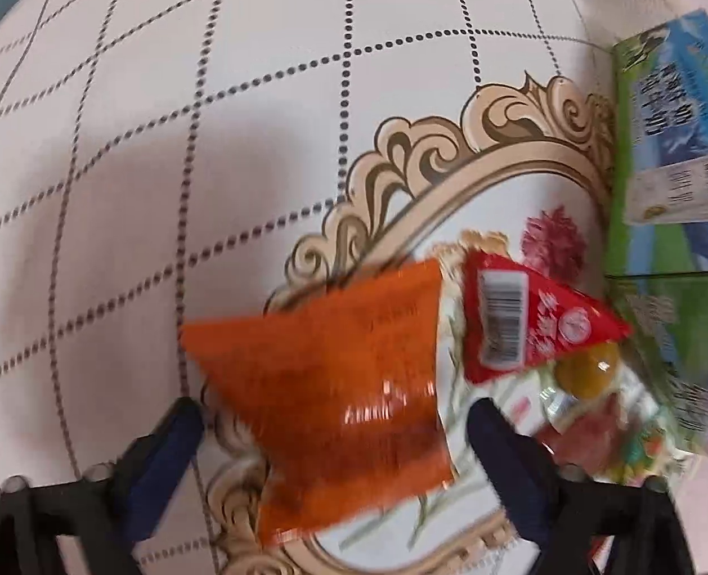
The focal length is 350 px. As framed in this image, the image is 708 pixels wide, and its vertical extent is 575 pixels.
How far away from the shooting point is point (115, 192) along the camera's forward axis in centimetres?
10.3

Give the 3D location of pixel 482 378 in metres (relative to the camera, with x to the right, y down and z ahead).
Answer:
(0.051, 0.035, 0.128)

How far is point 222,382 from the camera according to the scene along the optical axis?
0.108m

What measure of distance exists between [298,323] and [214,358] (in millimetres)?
31

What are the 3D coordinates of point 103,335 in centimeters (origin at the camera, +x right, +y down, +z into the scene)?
(-9.2, 1.7, 10.3)

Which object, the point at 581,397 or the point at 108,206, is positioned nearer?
the point at 108,206

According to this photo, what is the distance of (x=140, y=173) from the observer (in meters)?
0.106

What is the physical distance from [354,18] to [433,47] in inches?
1.44

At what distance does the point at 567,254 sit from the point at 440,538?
0.488 feet

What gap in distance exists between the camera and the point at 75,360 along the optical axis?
10.0 cm

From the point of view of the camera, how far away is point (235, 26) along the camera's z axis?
0.109 m

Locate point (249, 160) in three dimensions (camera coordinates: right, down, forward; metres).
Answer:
(-0.037, -0.046, 0.116)

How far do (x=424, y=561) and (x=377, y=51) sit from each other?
0.236 meters

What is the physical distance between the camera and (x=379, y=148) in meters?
0.125

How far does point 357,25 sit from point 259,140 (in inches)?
2.76

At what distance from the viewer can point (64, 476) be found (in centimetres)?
9.6

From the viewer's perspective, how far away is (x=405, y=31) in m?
0.122

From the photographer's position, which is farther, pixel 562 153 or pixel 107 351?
pixel 562 153

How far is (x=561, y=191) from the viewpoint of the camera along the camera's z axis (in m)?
0.141

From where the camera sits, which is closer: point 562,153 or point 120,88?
point 120,88

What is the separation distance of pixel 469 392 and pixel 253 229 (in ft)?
0.351
